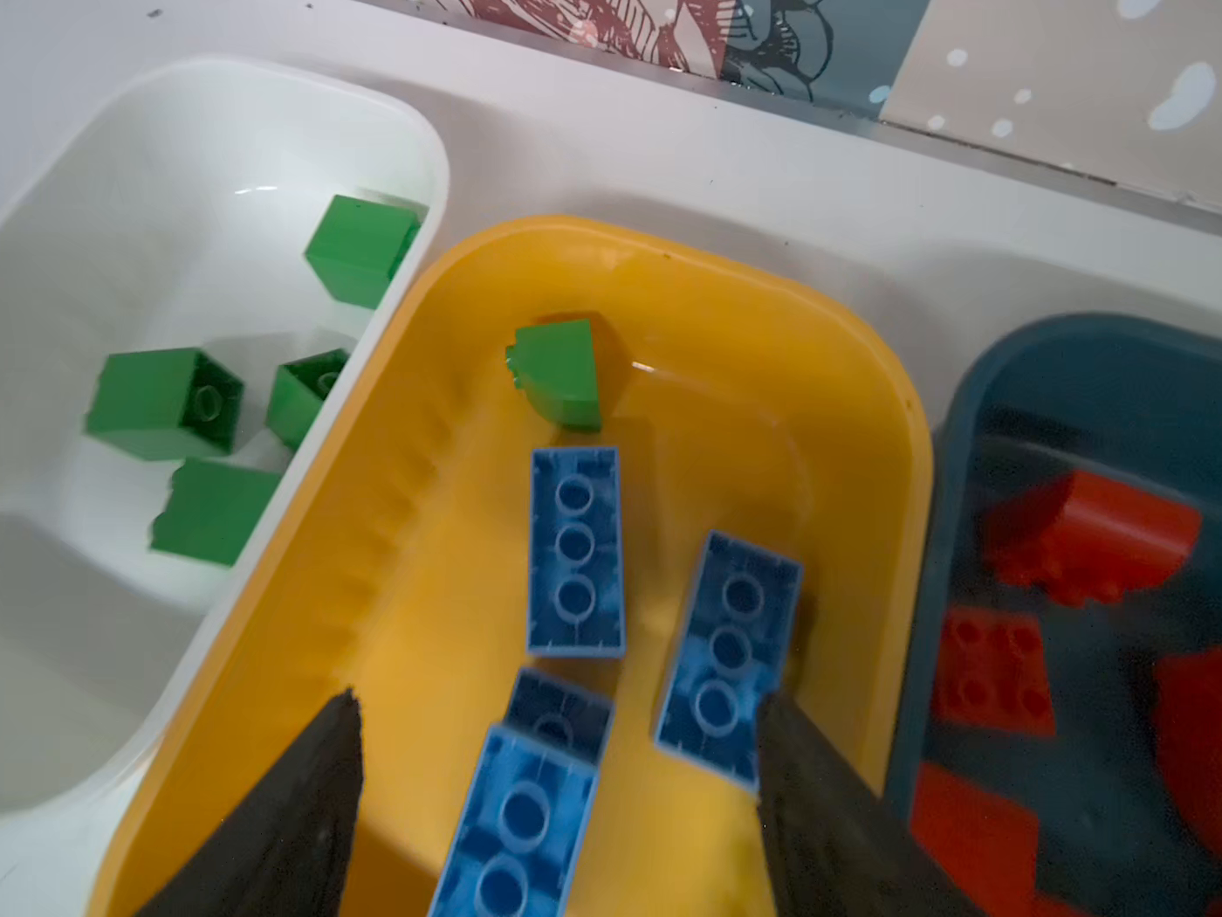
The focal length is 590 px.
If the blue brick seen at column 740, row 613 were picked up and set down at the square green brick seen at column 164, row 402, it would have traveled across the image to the left.
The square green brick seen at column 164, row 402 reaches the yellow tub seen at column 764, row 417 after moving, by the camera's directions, 22.8 cm to the right, 0.6 cm down and 0.8 cm forward.
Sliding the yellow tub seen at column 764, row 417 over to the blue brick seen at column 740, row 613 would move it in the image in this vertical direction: down.
